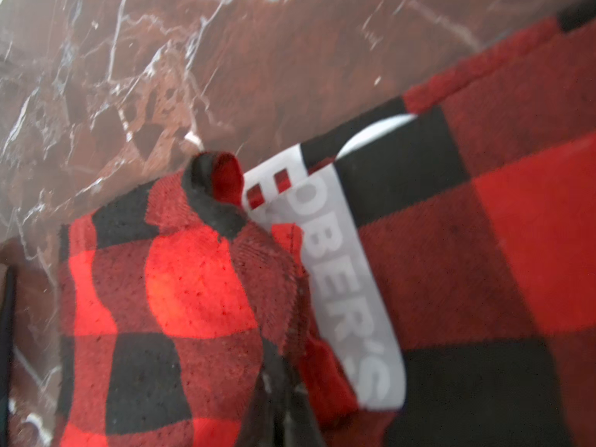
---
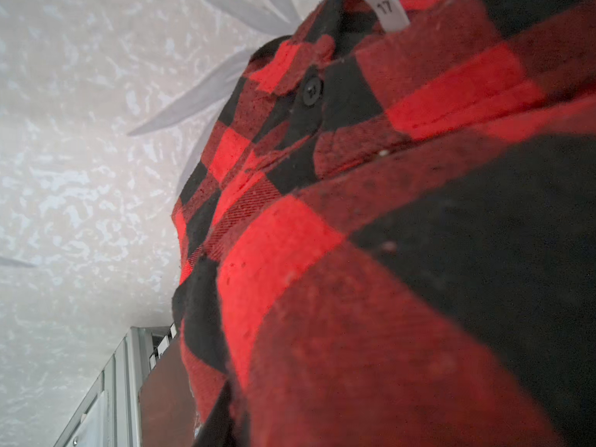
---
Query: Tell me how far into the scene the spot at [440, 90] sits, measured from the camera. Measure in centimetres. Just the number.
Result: 8.2
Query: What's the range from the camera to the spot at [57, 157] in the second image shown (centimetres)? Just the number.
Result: 21.3
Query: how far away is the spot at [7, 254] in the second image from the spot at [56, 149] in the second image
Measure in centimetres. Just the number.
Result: 10.9
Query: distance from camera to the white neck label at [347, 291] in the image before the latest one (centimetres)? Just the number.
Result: 9.6
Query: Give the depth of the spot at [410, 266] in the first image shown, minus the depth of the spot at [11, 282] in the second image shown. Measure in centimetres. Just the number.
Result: -14.5
